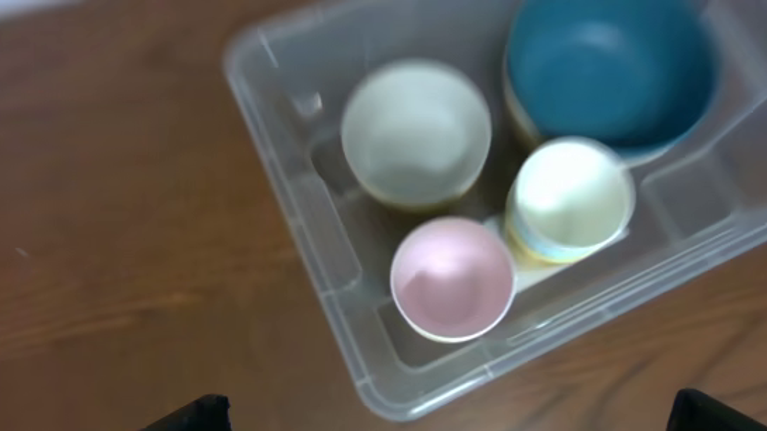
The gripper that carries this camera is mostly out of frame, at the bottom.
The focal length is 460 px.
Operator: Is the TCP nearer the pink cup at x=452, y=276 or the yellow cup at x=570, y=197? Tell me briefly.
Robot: Looks like the pink cup.
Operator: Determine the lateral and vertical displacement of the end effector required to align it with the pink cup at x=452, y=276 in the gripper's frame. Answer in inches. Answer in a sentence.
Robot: Aligning the claw with the pink cup at x=452, y=276 in the gripper's own frame takes 0.3 inches right and 2.9 inches down.
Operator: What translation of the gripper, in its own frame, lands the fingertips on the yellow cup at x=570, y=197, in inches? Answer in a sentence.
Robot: The TCP reaches the yellow cup at x=570, y=197 after a tool-frame translation of 3.8 inches right, 1.6 inches down and 10.1 inches forward.
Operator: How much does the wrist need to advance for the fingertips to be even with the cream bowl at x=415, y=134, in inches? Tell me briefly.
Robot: 13.9 inches more.
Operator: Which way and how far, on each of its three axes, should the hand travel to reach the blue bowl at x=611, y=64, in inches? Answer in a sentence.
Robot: Move the gripper 6.3 inches right, 1.8 inches up and 15.4 inches forward.
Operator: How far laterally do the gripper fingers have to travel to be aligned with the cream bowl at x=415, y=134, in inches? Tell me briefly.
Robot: Should be 0.9 inches left.
